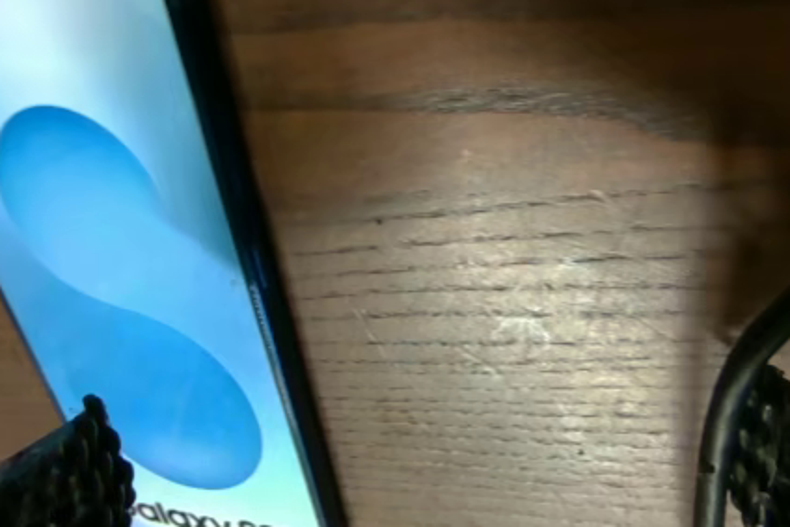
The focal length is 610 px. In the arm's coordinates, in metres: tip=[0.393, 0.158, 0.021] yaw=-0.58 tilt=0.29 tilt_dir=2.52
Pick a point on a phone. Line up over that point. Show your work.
Phone: pixel (45, 38)
Spot straight below the gripper: (446, 338)
Gap right in the picture ≈ -0.072 m
Gap up in the picture ≈ 0.057 m
Picture right, in the arm's axes = (cos(yaw), sin(yaw)) = (cos(-0.58), sin(-0.58)) = (0.836, -0.548)
Picture up, in the arm's axes = (-sin(yaw), cos(yaw)) = (0.548, 0.836)
Move = gap right * picture right + gap up * picture up = -0.072 * (0.836, -0.548) + 0.057 * (0.548, 0.836) = (-0.029, 0.087) m
New position = tip + move = (0.393, 0.158) + (-0.029, 0.087) = (0.364, 0.245) m
Length of the move = sqrt((-0.029)^2 + 0.087^2) = 0.092 m
Lined up before moving (within 0.02 m)? 0.092 >= 0.02, so no
